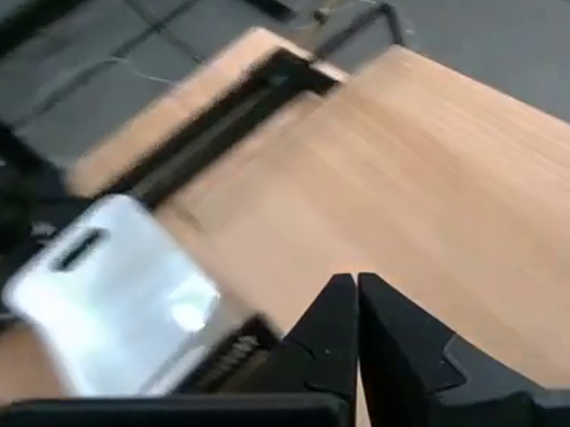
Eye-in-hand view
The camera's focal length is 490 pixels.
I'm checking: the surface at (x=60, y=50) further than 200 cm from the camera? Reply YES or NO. YES
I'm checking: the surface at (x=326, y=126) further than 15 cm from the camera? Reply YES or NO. YES
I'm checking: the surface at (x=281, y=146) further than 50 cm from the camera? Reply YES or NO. NO
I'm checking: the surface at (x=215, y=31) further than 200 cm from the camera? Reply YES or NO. YES
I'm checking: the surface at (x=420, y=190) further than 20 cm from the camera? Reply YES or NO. YES
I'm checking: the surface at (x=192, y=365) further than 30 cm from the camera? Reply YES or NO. YES
